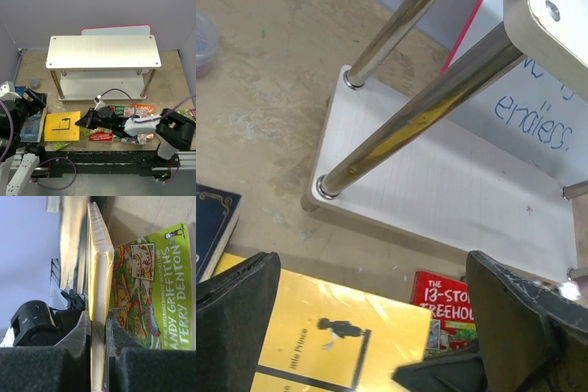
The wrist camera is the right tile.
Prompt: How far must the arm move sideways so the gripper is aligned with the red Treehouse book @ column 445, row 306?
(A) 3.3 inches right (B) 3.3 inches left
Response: A

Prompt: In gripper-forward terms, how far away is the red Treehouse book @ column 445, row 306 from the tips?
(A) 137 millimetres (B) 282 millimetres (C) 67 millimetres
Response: A

